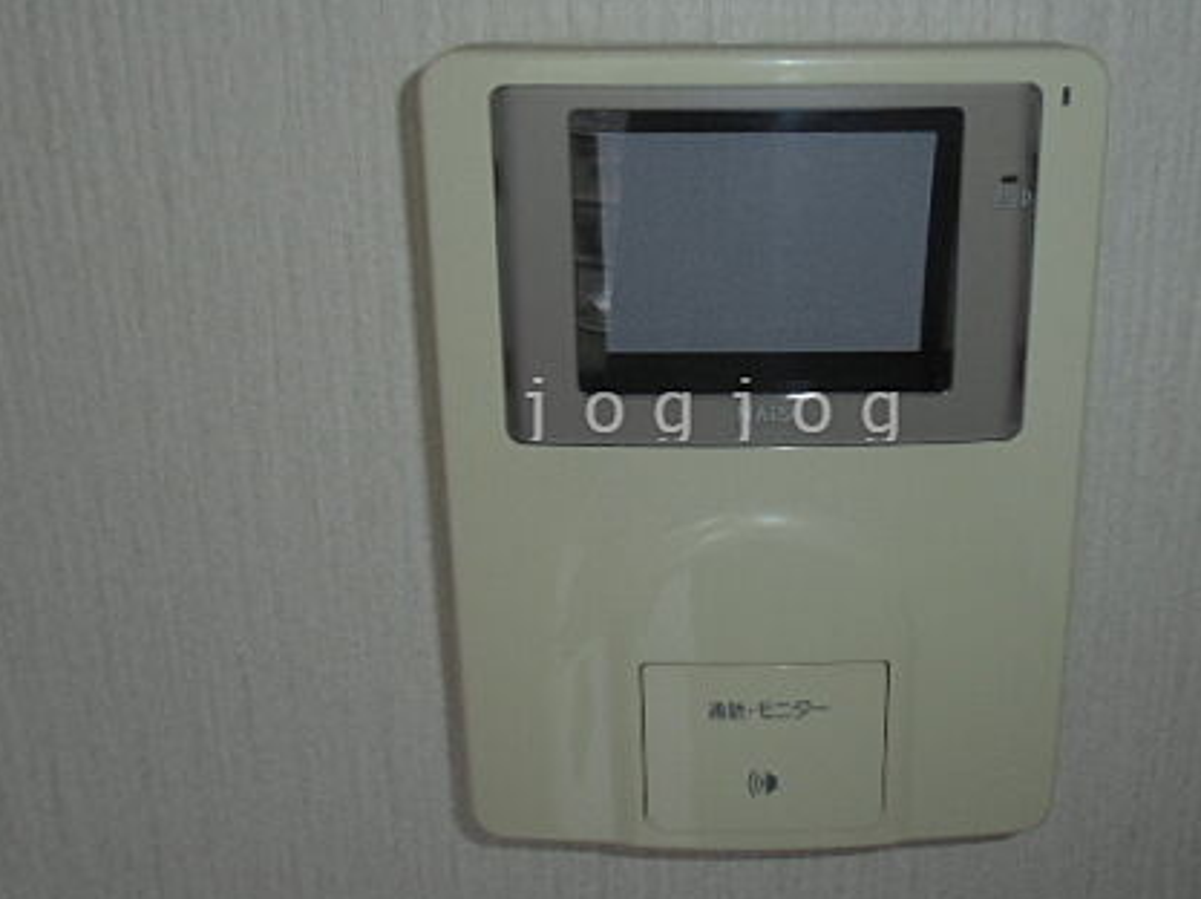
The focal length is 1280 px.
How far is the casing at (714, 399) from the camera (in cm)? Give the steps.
Edges: (754, 45), (754, 854)
Actual span ≈ 22.5 cm
Span in the image = 854 - 45 = 809 px
Distance = focal length × actual span / span in the image = 1280 × 22.5 / 809 = 35.6 cm
